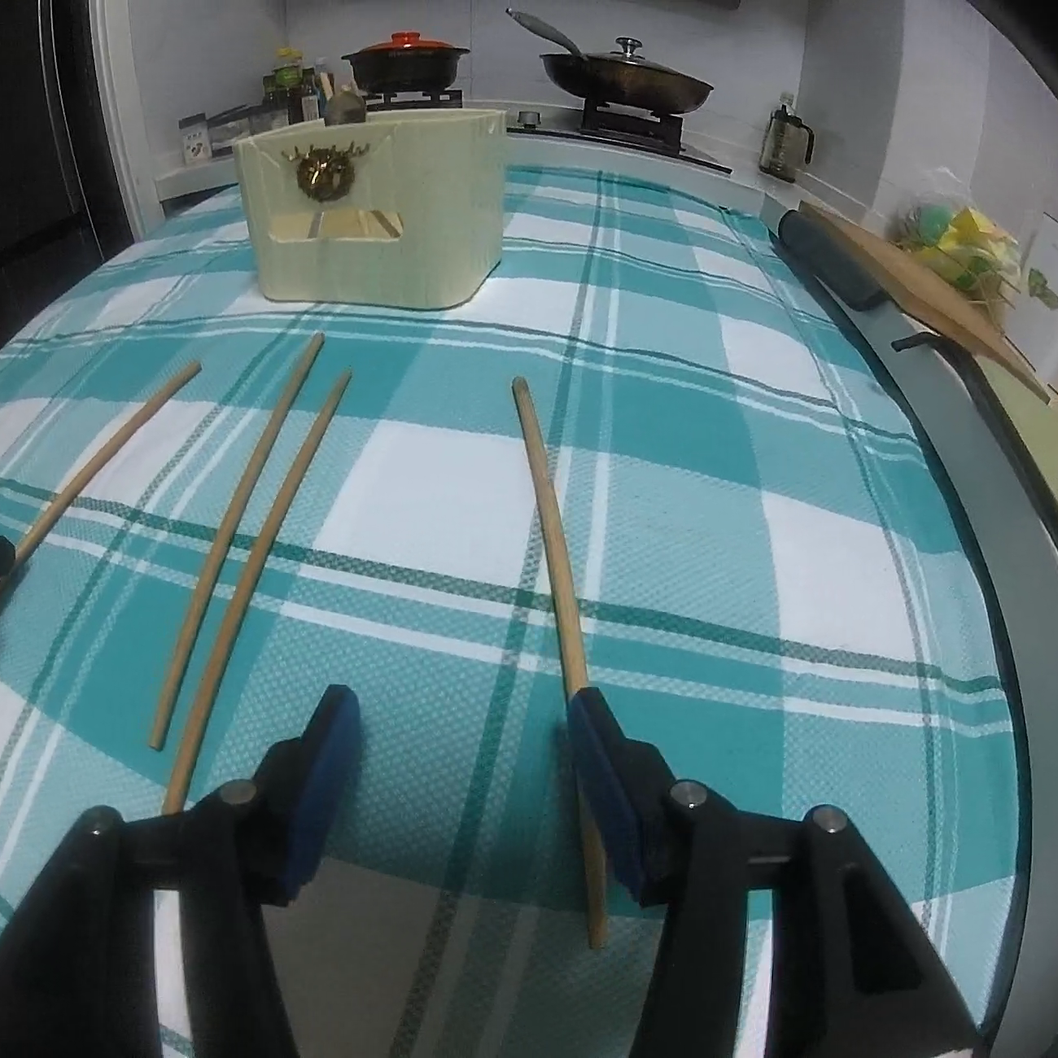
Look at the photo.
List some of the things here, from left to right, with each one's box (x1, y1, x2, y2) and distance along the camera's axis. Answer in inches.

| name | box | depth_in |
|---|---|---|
| wooden chopstick | [149, 332, 324, 750] | 6.7 |
| pale green plastic box | [235, 109, 505, 309] | 9.2 |

